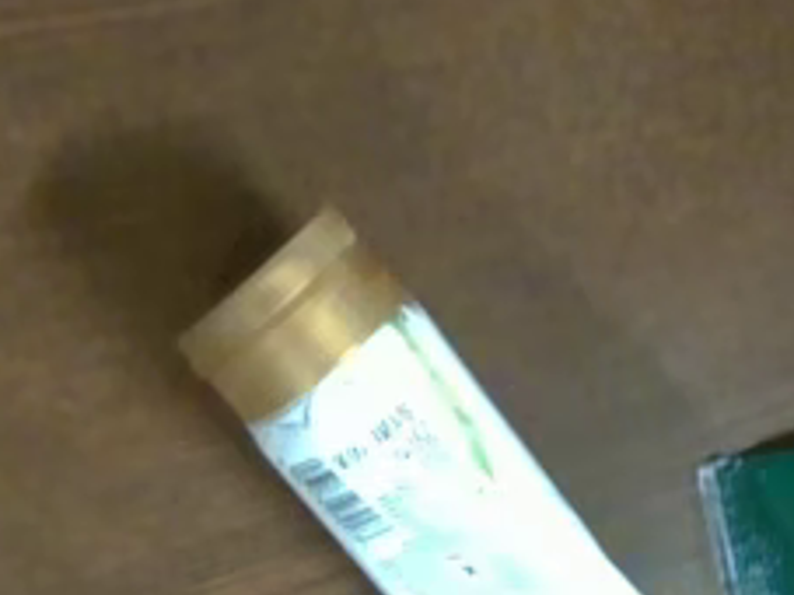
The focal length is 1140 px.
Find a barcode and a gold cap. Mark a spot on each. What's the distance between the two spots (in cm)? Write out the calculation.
Barcode: pixel (351, 509), depth ≈ 25.4 cm
Gold cap: pixel (313, 306), depth ≈ 23.8 cm
Offset in the image plane ≈ 4.5 cm
Depth offset = 25.4 − 23.8 = 1.6 cm
Distance = √(offset in the image plane² + depth offset²) = √(4.5² + 1.6²) = 4.8 cm
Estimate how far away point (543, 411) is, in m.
0.30
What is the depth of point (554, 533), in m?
0.25
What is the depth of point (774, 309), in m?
0.31
